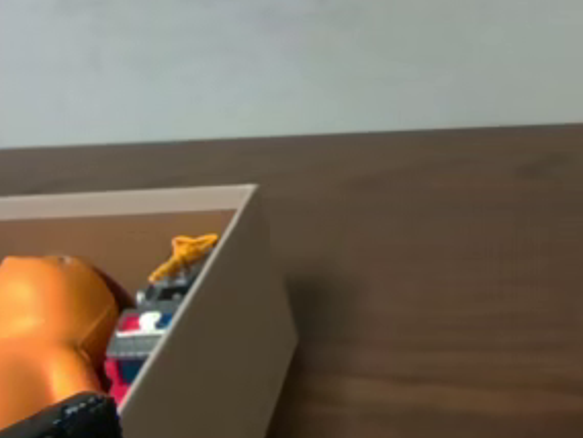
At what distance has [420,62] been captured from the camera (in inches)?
23.10

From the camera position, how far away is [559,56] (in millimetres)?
545

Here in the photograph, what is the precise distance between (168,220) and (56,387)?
0.094 metres

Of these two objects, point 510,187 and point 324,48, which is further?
point 324,48

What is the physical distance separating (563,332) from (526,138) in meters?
0.262

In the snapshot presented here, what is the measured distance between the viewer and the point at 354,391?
34.6 cm

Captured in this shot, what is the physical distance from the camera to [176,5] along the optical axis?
24.72 inches

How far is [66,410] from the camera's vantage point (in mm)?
97

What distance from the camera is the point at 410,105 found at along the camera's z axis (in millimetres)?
611

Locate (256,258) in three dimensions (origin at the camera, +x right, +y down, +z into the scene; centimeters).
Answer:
(-1.6, 2.0, 34.4)

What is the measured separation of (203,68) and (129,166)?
0.116 m

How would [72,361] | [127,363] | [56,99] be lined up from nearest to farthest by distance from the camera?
[127,363]
[72,361]
[56,99]

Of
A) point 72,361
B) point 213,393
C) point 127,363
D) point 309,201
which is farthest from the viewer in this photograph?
point 309,201

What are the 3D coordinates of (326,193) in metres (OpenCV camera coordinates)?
(0.030, -0.021, 0.543)

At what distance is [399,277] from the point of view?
42.3cm

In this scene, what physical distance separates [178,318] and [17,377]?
0.325 feet

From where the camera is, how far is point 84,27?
0.668 meters

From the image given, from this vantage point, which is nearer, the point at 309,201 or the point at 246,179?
the point at 309,201

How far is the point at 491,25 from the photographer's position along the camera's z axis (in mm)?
550

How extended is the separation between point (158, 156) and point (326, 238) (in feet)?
0.846

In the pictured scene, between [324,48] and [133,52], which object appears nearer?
[324,48]

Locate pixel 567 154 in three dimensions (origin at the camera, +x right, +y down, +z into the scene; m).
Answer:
(0.228, -0.054, 0.519)

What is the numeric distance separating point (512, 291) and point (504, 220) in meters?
0.084
